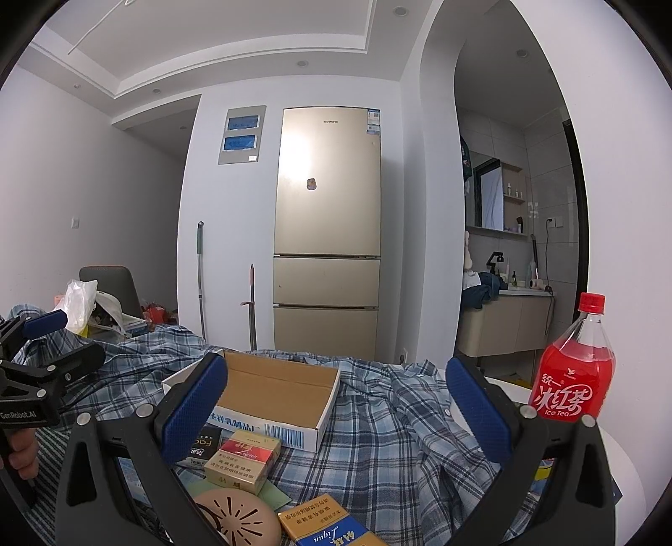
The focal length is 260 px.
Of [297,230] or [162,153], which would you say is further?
[162,153]

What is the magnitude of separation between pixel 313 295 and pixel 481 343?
3.404 feet

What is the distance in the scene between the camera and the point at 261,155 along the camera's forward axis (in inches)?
66.02

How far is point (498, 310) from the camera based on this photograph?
1.303 metres

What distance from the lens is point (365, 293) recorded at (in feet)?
4.119

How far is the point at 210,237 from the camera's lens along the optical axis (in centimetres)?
172.9

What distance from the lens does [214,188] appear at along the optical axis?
5.567 ft

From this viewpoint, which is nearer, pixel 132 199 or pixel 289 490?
pixel 289 490

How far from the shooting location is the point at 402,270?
1755mm

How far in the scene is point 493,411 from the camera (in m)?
0.065

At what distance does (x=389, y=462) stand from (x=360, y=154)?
1276 millimetres

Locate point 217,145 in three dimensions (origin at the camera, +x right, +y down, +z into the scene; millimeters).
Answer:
(-911, -1050, 1663)

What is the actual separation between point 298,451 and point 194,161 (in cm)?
210.9

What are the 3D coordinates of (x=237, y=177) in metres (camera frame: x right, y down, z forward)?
(-0.716, -0.758, 1.690)

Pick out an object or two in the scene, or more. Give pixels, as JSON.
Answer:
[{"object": "round beige disc", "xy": [235, 521]}, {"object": "red ice tea bottle", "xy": [571, 374]}]

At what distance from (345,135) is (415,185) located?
558mm

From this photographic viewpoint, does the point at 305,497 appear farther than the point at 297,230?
No

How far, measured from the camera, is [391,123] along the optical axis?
1.670 metres
